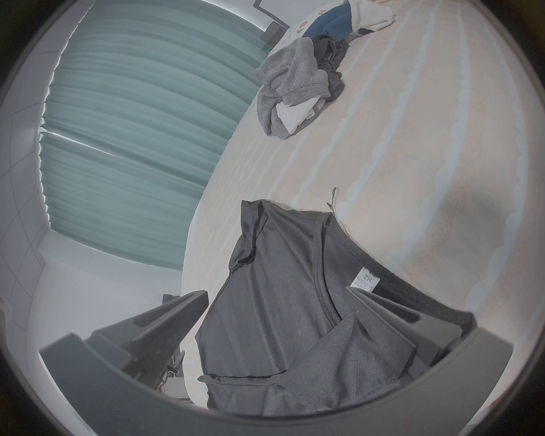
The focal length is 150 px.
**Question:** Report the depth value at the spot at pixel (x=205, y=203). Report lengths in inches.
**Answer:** 41.4 in

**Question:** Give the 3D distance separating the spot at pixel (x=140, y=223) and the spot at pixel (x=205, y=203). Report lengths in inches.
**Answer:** 47.7 in

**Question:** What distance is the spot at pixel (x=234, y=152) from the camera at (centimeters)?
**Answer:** 75.6 cm

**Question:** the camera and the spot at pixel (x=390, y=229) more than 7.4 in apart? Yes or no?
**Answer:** no

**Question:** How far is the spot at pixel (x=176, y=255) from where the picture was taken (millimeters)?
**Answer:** 1977 mm

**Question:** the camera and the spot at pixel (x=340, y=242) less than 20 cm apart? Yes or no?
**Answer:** yes

